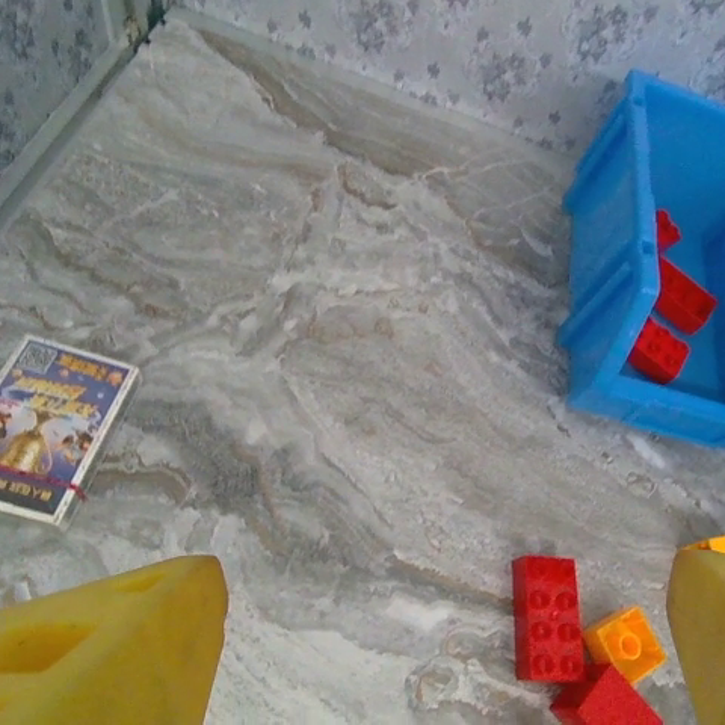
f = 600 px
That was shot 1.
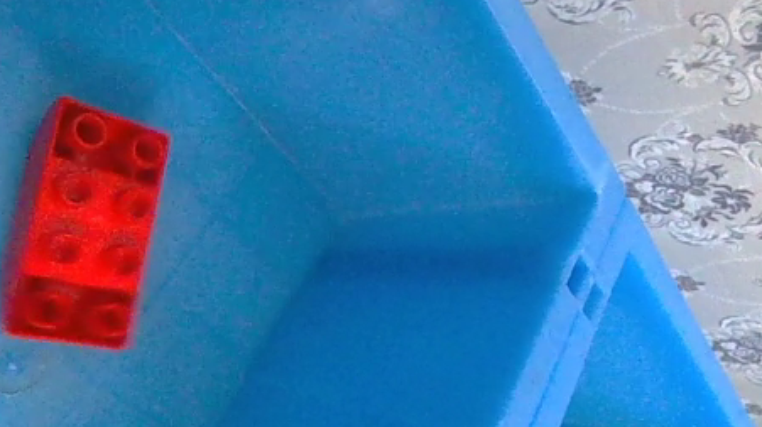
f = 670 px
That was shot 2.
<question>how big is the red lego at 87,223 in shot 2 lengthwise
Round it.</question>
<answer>roughly 6 centimetres</answer>
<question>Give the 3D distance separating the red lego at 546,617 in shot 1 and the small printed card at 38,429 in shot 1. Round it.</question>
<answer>roughly 28 centimetres</answer>
